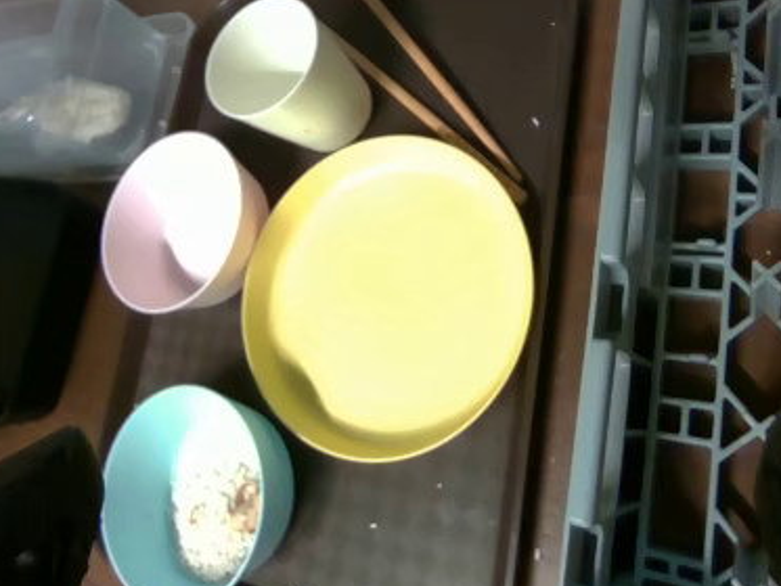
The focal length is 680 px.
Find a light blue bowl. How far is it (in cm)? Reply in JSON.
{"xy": [185, 409], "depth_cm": 39.9}
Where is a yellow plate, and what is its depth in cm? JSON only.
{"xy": [390, 266], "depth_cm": 40.0}
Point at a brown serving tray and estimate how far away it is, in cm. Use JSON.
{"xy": [400, 545], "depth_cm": 35.9}
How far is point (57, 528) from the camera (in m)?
0.083
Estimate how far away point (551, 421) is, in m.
0.342
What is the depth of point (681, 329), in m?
0.318
